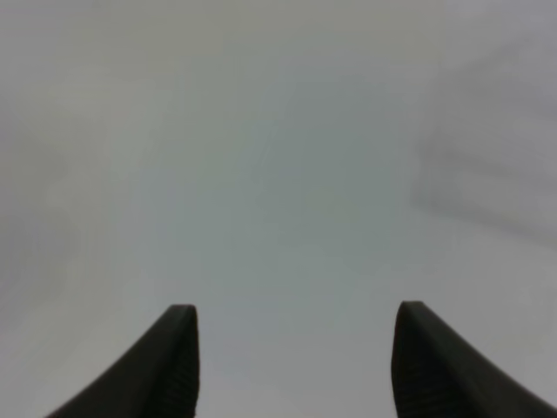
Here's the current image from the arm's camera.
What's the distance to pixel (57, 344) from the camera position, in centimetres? Approx. 23.8 centimetres.
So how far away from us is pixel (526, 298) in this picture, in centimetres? Approx. 25.2 centimetres.
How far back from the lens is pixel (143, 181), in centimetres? Approx. 25.1 centimetres.
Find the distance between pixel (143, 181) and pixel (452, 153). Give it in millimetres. Approx. 151 millimetres.
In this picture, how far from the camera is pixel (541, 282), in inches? Approx. 10.0 inches.
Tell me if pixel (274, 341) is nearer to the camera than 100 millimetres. No.
